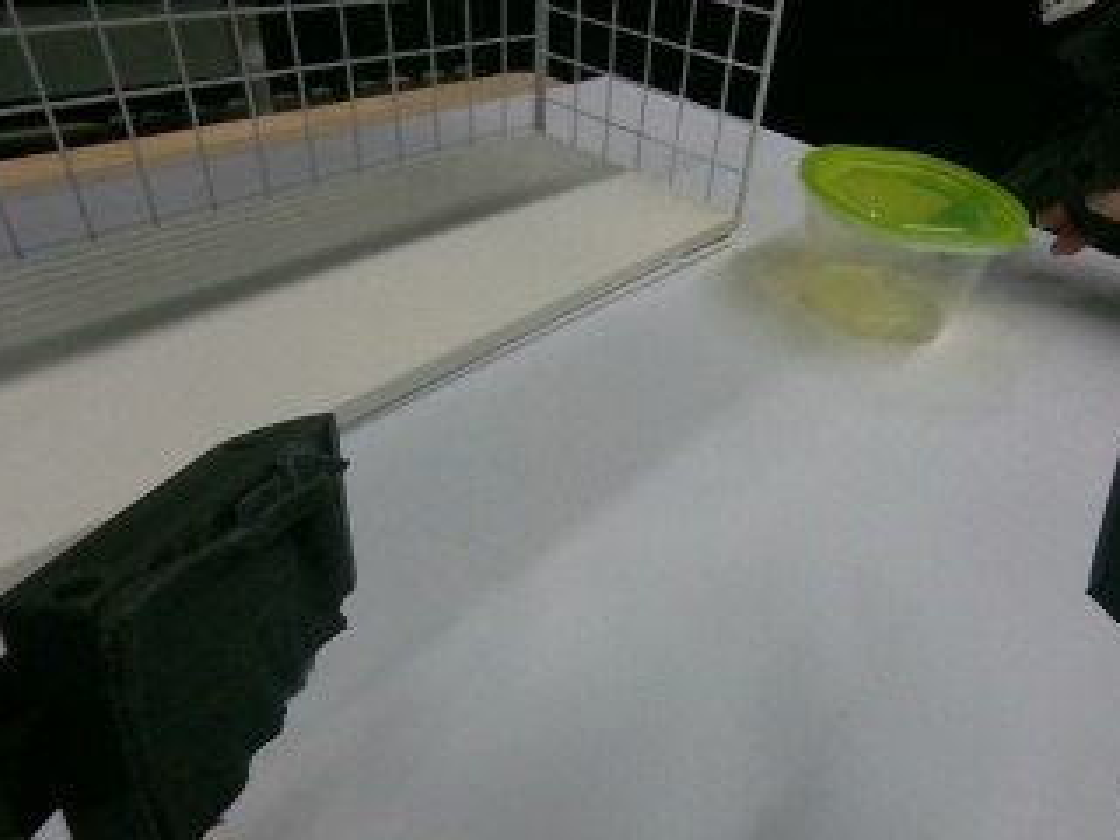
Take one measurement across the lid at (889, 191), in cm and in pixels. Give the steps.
Physical span: about 10.7 cm
Endpoints: (802, 162), (1027, 237)
Apparent span = sqrt((1027 - 802)^2 + (237 - 162)^2) = 237 px
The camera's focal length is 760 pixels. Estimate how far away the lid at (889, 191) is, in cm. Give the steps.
Depth = focal length * physical span / apparent span = 760 * 10.7 / 237 = 34.3 cm
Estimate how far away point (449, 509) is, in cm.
24.1
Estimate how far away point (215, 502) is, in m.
0.069
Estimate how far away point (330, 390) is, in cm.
25.8
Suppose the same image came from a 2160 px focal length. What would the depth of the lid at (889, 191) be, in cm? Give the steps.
Depth = focal length * physical span / apparent span = 2160 * 10.7 / 237 = 97.5 cm
